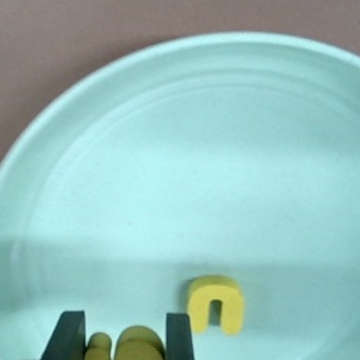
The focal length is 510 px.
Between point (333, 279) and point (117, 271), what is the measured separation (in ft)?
0.297

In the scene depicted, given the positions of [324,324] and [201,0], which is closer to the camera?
[201,0]

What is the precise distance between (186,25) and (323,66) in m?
0.052

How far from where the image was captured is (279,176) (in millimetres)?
203

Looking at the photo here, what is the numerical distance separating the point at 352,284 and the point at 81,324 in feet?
0.392

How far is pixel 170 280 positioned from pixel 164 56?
96 mm

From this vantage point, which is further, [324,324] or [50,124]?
[324,324]

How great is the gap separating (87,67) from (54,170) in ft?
0.135

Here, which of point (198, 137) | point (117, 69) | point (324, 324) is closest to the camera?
point (117, 69)

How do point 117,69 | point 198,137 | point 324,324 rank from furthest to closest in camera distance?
point 324,324 → point 198,137 → point 117,69

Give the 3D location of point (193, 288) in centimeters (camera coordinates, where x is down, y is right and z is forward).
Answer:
(4.5, 0.6, 21.5)

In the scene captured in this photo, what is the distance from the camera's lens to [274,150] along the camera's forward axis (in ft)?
0.654

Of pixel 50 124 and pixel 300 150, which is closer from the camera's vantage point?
pixel 50 124

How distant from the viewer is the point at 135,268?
0.706 ft

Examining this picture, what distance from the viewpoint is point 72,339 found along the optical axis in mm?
144

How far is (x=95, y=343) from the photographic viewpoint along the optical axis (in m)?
0.159

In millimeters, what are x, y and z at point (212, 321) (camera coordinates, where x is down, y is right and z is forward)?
(61, 14, 224)

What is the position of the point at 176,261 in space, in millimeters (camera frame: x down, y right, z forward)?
(34, -2, 215)

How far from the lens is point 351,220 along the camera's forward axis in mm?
209

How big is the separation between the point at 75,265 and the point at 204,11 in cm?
11.5

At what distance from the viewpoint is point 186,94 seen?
0.190 m

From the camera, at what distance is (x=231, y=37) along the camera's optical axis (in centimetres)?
16.7

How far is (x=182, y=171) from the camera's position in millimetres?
202
